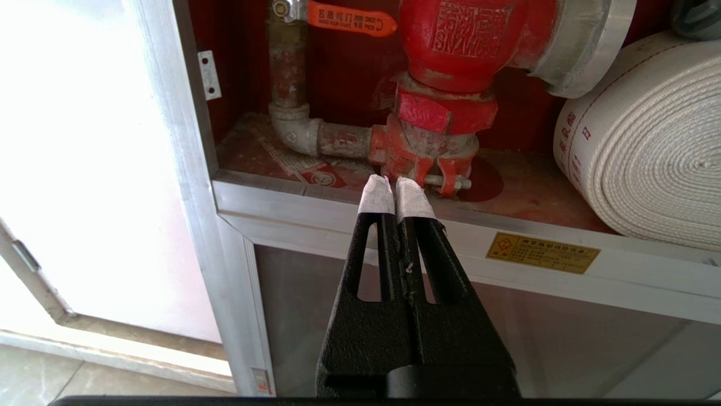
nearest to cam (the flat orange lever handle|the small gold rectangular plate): flat orange lever handle
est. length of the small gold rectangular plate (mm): 93
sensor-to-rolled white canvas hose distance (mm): 299
